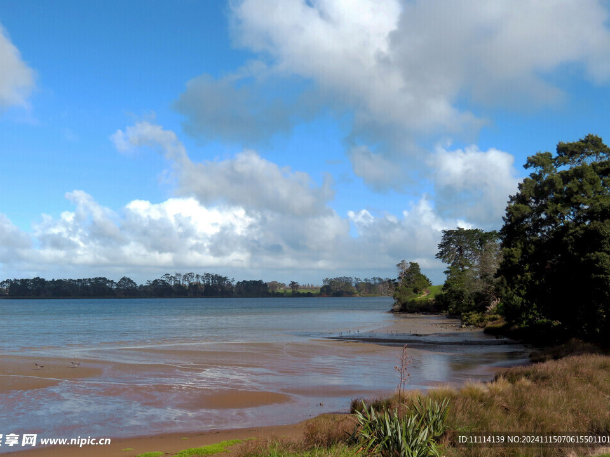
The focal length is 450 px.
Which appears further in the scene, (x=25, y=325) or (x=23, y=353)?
(x=25, y=325)

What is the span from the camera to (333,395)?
1506cm

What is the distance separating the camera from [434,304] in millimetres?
75461

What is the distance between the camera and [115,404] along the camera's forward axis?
13.7 metres

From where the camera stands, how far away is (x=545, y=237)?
1205 inches

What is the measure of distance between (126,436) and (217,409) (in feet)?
10.2

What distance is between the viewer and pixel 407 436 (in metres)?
7.36

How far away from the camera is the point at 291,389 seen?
16.0 metres

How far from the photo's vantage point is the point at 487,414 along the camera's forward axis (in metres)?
9.30

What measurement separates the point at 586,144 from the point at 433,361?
2006 centimetres

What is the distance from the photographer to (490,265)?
48452 millimetres

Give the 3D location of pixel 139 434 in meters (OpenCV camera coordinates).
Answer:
(-3.90, 4.87, 10.63)

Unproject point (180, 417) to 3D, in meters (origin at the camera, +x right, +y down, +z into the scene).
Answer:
(-3.38, 5.13, 12.22)

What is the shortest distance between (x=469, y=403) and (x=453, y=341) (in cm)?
2328

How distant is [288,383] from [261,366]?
460 cm

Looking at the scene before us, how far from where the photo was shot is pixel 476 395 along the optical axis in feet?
35.3

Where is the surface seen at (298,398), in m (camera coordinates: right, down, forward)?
(-0.21, 5.48, 14.49)

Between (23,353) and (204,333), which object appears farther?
(204,333)

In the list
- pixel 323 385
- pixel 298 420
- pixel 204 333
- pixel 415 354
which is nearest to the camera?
pixel 298 420

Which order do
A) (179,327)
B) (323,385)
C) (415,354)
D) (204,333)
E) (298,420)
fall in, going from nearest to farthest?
(298,420)
(323,385)
(415,354)
(204,333)
(179,327)

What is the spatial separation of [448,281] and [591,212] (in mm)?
44808

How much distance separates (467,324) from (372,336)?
43.0 ft
